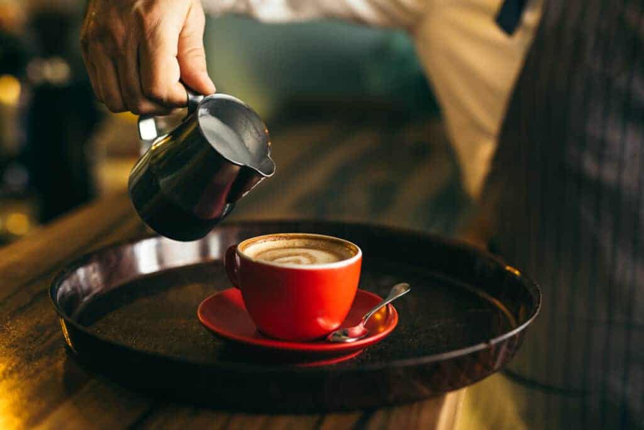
The red coffee cup is approximately 0.092m in width.
The real-world distance between the red coffee cup located at (295,286) and the red saucer located at (301,354) is approximately 0.049m.
